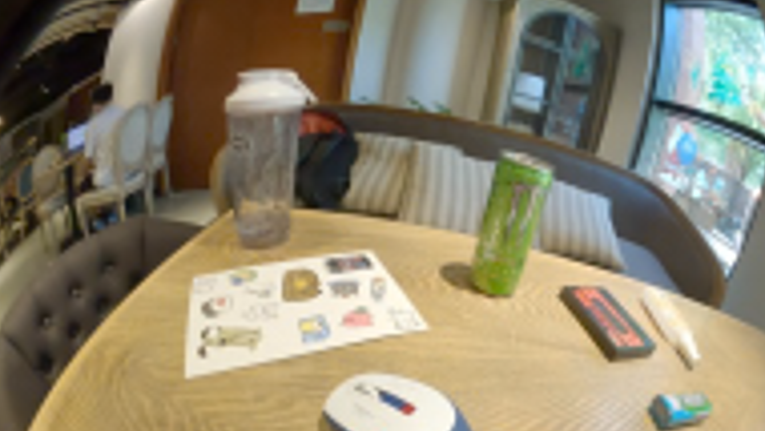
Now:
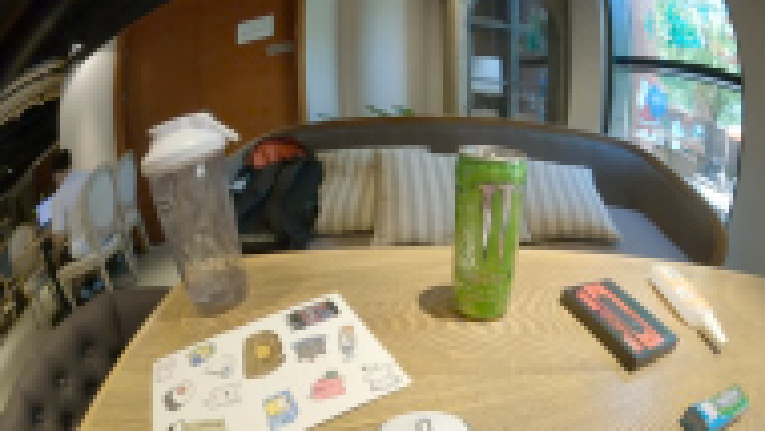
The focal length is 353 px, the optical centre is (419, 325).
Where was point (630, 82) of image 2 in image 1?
[664, 125]
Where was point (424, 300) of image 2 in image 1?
[445, 271]
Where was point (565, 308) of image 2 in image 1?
[562, 301]
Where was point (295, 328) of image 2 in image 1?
[332, 271]
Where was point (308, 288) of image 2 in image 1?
[345, 242]
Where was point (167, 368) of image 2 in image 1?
[207, 283]
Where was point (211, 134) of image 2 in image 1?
[294, 92]
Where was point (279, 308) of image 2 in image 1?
[319, 253]
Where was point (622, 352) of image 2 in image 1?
[605, 344]
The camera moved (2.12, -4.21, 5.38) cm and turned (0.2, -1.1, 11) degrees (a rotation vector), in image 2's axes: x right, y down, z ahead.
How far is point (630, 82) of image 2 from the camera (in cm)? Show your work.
Match in image 1: (664, 125)
Lens distortion: too large to triangulate
Depth by eye: about 146.8 cm
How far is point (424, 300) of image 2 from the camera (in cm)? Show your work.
Match in image 1: (445, 271)
Lens distortion: small
With the camera's turn undone = (445, 271) rotated by (-0.2, 1.1, -11) degrees = (441, 268)
Shift in y = 268 - 300 = -32 px
Pixels from centre = 268 - 325 = -57 px
Depth = (focal length * move down - pixels from centre * move ahead) / shift = (353 * (-4.21) - (-57) * 5.38) / (-32) = (-1486.13 - (-306.66)) / (-32) = -1179.47 / (-32) = 36.9 cm
